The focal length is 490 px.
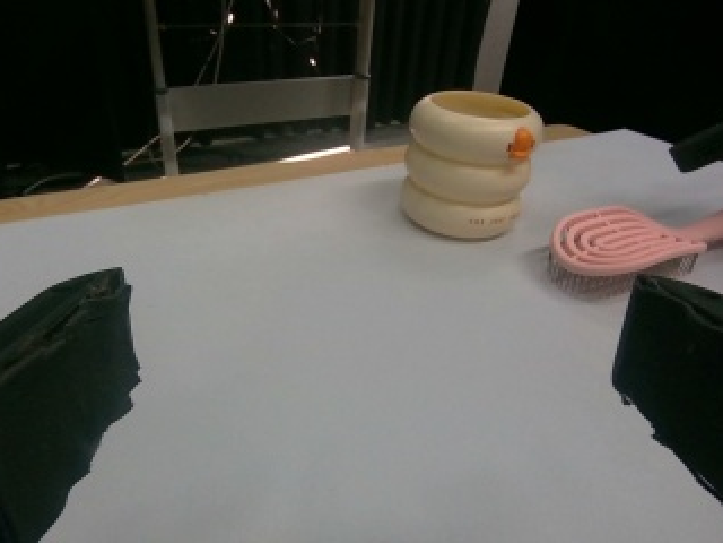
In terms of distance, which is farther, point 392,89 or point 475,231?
point 392,89

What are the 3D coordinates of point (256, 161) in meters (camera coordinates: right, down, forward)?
(-0.451, -0.468, 2.073)

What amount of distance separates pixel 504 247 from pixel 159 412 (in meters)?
0.290

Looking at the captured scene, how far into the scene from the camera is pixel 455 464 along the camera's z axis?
0.231 m

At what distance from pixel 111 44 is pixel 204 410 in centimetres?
176.8

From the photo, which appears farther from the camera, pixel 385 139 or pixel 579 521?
pixel 385 139

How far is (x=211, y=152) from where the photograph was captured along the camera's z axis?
83.23 inches

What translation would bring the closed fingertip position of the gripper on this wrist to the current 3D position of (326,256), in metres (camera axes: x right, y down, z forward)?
(-0.029, -0.019, 0.260)

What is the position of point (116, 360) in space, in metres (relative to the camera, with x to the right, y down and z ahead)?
(-0.041, 0.015, 0.080)

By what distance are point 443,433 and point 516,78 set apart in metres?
1.599

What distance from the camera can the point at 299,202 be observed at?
0.446 meters

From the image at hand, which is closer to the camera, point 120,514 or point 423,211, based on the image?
point 120,514

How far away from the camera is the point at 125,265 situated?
1.111ft

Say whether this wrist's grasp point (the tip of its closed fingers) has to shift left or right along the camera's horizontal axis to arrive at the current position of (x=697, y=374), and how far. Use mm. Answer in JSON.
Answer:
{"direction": "right", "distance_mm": 47}

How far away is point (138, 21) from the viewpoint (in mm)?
1571

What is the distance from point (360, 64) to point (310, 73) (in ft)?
0.979

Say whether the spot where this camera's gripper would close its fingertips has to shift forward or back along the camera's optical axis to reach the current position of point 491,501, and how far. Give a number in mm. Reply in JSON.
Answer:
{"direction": "forward", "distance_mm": 104}

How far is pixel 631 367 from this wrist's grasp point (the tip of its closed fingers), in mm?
53

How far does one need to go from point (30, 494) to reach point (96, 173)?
6.031 feet

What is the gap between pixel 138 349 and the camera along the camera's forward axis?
27.3 centimetres

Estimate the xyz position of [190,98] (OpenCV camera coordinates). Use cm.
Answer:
(-58.7, -59.5, 164.7)

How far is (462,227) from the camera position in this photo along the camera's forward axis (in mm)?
398

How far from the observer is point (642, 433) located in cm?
25.8

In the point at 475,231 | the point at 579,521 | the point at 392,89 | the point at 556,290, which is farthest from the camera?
the point at 392,89

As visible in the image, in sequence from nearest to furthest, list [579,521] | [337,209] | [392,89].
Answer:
[579,521] → [337,209] → [392,89]

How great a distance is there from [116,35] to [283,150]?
80.2 centimetres

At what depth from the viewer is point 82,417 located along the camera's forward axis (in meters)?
0.071
